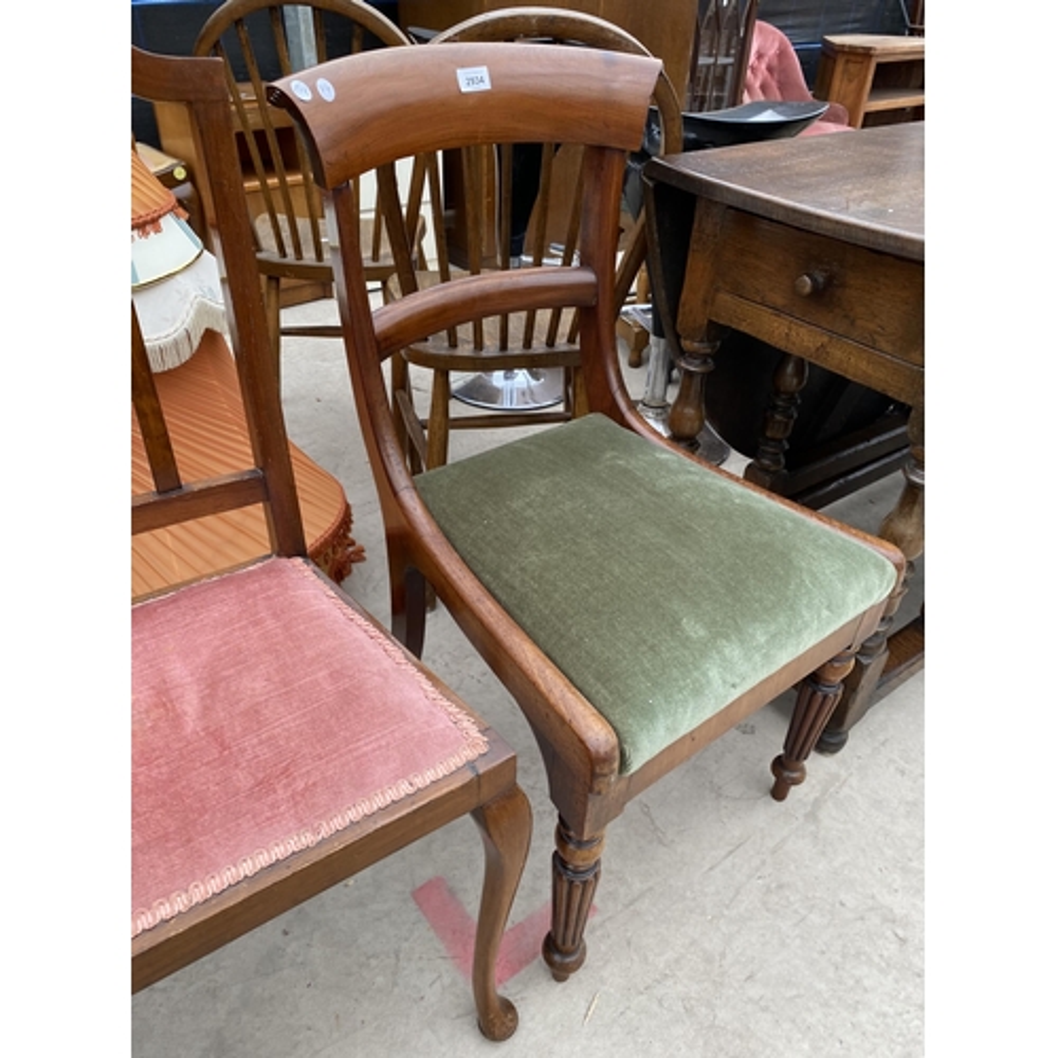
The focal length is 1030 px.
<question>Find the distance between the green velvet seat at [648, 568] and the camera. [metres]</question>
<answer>Roughly 1.102m.</answer>
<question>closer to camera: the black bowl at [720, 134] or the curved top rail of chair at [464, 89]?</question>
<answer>The closer one is the curved top rail of chair.</answer>
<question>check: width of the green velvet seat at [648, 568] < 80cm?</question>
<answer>Yes.</answer>
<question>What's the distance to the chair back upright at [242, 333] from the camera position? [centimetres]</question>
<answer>102.6cm.</answer>
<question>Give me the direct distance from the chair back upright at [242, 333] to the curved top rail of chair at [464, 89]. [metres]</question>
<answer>Around 0.377m.</answer>
